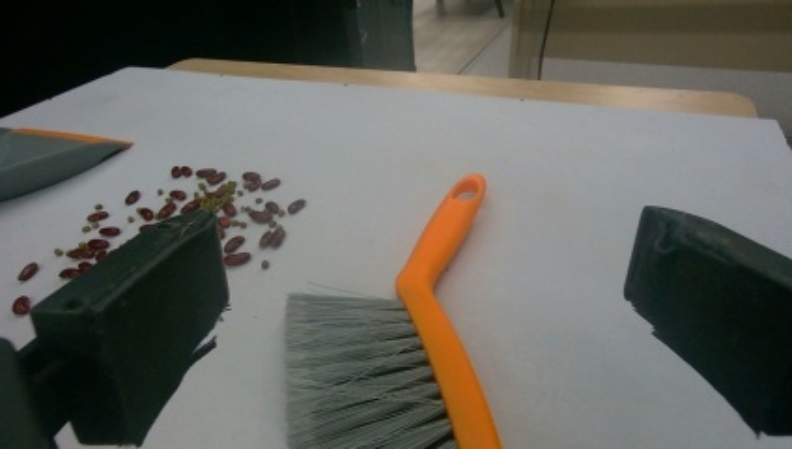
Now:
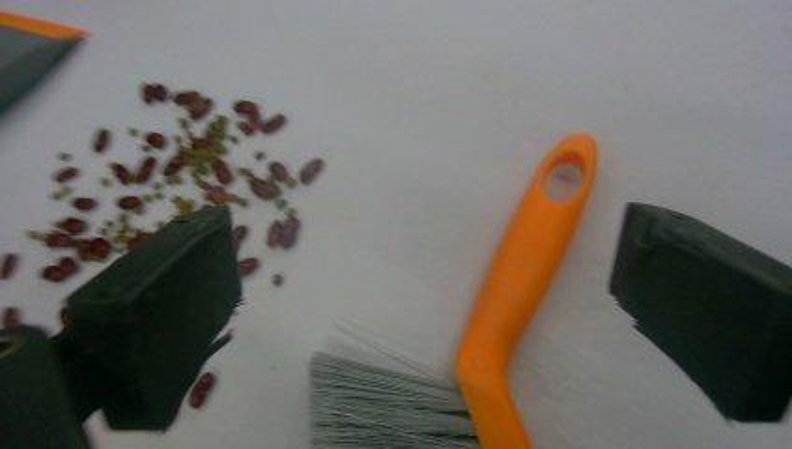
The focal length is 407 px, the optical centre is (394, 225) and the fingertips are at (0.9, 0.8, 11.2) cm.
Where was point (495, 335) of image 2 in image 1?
[425, 267]
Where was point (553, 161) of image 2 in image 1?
[459, 186]
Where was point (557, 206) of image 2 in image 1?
[461, 200]
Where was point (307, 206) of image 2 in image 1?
[292, 224]
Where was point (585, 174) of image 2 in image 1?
[478, 189]
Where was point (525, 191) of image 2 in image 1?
[442, 201]
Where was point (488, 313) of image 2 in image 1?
[419, 255]
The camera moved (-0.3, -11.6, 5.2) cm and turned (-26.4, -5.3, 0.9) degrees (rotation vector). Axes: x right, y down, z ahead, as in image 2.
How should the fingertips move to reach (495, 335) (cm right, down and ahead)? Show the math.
Match in image 1: (425, 267)
Lens distortion: small
Corrected for the turn = (425, 267) rotated by (26.4, 5.3, -0.9) degrees = (466, 71)
Shift in y = 71 - 335 = -264 px
Pixels from centre = 71 - 225 = -154 px
Depth = (focal length · move down - pixels from centre · move ahead) / shift = (407 · (-11.6) - (-154) · 5.2) / (-264) = (-4721.2 - (-800.8)) / (-264) = -3920.4 / (-264) = 14.8 cm
Right of the camera = (x - centre x) · depth / focal length = (495 - 394) · 14.8 / 407 = 3.7 cm
Down from the camera = (y - centre y) · depth / focal length = (335 - 225) · 14.8 / 407 = 4.0 cm
Offset = (right, down, depth) - fingertips = (3.7, 4.0, 14.8) - (0.9, 0.8, 11.2) = (2.8, 3.2, 3.6) cm
Between the fingers? no
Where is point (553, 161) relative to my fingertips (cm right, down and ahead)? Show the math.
Match in image 1: (459, 186)
Lens distortion: small
Corrected for the turn = (459, 186) rotated by (26.4, 5.3, -0.9) degrees = (512, -33)
Shift in y = -33 - 161 = -194 px
Pixels from centre = -33 - 225 = -258 px
Depth = (focal length · move down - pixels from centre · move ahead) / shift = (407 · (-11.6) - (-258) · 5.2) / (-194) = (-4721.2 - (-1341.6)) / (-194) = -3379.6 / (-194) = 17.4 cm
Right of the camera = (x - centre x) · depth / focal length = (553 - 394) · 17.4 / 407 = 6.8 cm
Down from the camera = (y - centre y) · depth / focal length = (161 - 225) · 17.4 / 407 = -2.7 cm
Offset = (right, down, depth) - fingertips = (6.8, -2.7, 17.4) - (0.9, 0.8, 11.2) = (5.9, -3.5, 6.2) cm
Between the fingers? no
